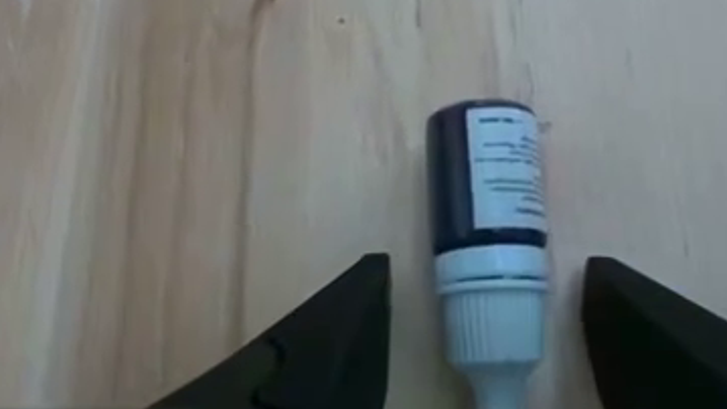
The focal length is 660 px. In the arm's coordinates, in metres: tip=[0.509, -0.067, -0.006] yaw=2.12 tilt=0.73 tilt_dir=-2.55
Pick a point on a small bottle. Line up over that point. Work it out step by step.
Small bottle: at (489, 250)
Where the gripper would land: (491, 284)
Error right in the picture ≈ -0.001 m
Error up in the picture ≈ 0.003 m
Picture right, in the arm's axes = (cos(yaw), sin(yaw)) = (cos(2.12), sin(2.12)) = (-0.522, 0.853)
Picture up, in the arm's axes = (-sin(yaw), cos(yaw)) = (-0.853, -0.522)
Move = error right × picture right + error up × picture up = -0.001 × (-0.522, 0.853) + 0.003 × (-0.853, -0.522) = (-0.002, -0.002) m
Target = tip + move = (0.509, -0.067) + (-0.002, -0.002) = (0.507, -0.069) m
Length of the move = √((-0.002)² + (-0.002)²) = 0.003 m
Lined up before moving (within 0.02 m)? 0.003 < 0.02, so yes
